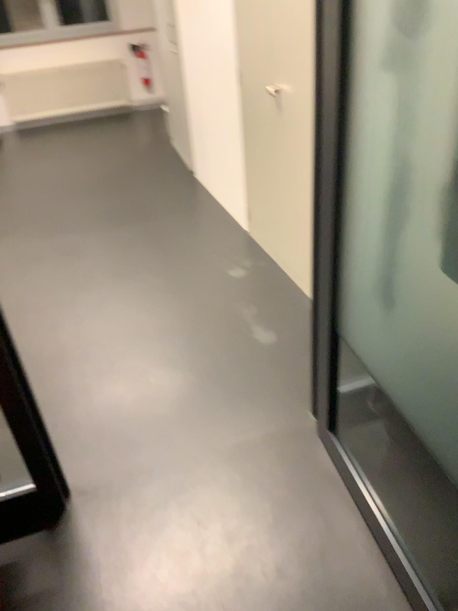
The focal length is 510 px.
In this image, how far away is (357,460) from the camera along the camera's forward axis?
1.71 meters

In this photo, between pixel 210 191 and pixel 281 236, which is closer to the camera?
pixel 281 236

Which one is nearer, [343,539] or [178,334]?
[343,539]

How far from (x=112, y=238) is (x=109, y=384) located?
161 cm

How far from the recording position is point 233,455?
1812 millimetres

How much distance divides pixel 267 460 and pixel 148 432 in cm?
47

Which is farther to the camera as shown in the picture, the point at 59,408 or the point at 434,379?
the point at 59,408

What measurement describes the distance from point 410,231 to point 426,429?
43cm

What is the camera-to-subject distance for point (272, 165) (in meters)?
2.83

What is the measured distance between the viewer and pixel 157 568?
58.2 inches

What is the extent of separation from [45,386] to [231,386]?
2.72 feet

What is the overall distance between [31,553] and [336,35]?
187 cm

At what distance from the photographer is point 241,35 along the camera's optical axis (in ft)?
9.46

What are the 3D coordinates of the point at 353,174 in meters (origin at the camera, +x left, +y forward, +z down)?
(-0.30, 1.22, -0.30)

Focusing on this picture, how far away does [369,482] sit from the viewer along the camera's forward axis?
5.34 ft

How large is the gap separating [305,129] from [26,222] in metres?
2.59

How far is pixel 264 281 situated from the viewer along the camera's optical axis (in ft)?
9.42

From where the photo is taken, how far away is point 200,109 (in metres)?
4.11

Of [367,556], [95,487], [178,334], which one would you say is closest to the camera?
[367,556]

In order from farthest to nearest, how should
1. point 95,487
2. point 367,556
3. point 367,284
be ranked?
point 95,487 > point 367,556 > point 367,284

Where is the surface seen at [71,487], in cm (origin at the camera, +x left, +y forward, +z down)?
(54, 175, 64)

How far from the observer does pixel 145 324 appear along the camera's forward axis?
259 centimetres

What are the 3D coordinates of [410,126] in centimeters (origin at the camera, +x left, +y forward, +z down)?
(-36, 100, -34)
